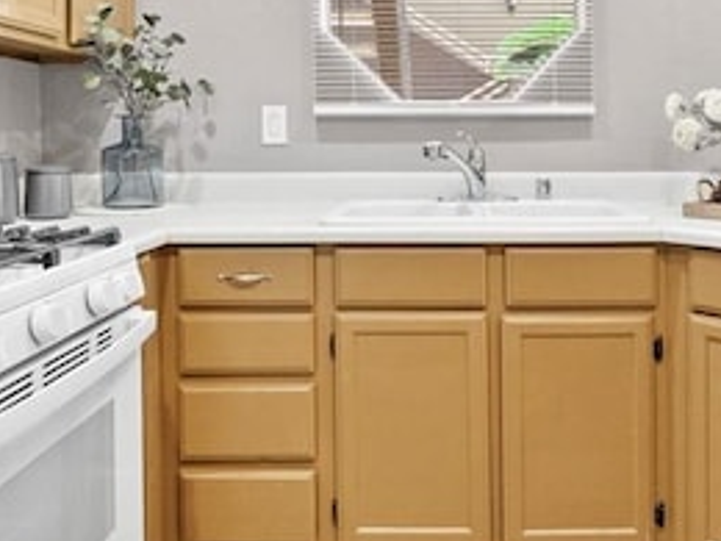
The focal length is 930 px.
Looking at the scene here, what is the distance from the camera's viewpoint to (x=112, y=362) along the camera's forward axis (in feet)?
5.49

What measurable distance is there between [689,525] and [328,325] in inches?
37.7

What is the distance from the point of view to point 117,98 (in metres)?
2.83

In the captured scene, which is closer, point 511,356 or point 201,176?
point 511,356

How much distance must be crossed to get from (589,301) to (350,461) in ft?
2.21

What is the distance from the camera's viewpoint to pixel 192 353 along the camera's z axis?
227 centimetres

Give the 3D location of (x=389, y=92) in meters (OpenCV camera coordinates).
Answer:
(0.09, -0.54, 2.78)

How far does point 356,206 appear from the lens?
8.63 ft

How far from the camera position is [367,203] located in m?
2.69

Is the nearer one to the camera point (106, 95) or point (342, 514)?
point (342, 514)

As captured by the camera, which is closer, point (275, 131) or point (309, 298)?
point (309, 298)

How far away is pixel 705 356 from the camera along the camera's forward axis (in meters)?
2.06

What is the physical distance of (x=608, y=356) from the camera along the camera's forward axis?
2.16 meters

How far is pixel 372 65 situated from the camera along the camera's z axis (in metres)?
2.78

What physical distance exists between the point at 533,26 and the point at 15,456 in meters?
1.93

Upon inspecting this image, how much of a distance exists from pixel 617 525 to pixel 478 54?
4.53 feet

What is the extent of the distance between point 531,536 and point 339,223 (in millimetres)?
861

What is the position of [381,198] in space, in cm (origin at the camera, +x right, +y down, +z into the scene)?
(7, -22, 280)

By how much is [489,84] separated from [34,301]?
66.3 inches

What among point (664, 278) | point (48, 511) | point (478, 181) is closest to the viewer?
point (48, 511)

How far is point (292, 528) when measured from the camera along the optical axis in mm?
2291

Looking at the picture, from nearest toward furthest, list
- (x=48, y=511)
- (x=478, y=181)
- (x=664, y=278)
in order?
(x=48, y=511) → (x=664, y=278) → (x=478, y=181)

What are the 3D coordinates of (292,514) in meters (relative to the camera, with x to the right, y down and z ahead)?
(-0.15, 0.57, 2.29)
